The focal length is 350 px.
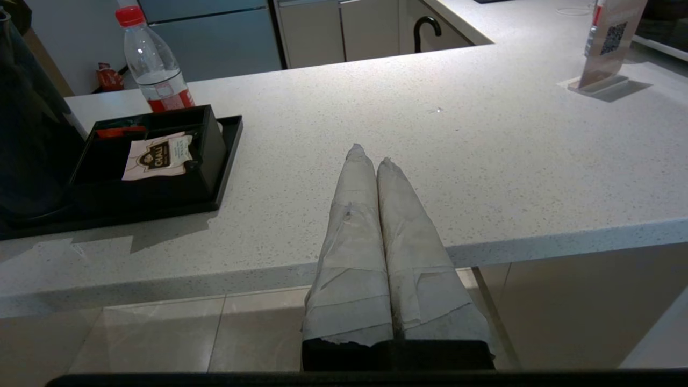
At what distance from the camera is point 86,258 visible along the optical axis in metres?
0.404

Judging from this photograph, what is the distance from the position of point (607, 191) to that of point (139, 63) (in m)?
0.632

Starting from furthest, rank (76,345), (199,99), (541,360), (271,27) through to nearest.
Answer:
(271,27) > (76,345) > (541,360) > (199,99)

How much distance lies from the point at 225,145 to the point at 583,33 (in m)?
0.875

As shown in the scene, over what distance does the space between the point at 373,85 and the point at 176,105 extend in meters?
0.370

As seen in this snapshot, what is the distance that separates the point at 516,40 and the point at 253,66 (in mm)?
1619

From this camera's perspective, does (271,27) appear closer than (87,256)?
No

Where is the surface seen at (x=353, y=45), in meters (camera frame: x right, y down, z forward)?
(0.063, -0.909, 2.044)

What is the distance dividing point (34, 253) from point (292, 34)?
1.879 m

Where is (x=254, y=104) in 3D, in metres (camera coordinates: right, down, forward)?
(-0.173, -0.184, 0.672)

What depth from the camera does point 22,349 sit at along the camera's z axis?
1111mm

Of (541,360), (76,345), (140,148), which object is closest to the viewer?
(140,148)

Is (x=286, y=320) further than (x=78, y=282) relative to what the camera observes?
Yes

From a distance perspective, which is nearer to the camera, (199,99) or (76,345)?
(199,99)

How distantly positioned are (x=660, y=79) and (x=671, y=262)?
32.6 cm

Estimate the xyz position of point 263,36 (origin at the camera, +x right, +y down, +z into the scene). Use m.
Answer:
(-0.456, -0.922, 1.954)

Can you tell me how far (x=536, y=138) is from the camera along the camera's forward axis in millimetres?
501

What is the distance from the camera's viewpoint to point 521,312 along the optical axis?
102.8 cm

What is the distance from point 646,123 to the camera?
506 millimetres

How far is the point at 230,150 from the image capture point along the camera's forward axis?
20.97 inches

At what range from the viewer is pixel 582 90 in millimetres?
598

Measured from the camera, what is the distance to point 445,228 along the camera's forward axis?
386 millimetres

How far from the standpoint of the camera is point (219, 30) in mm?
1924
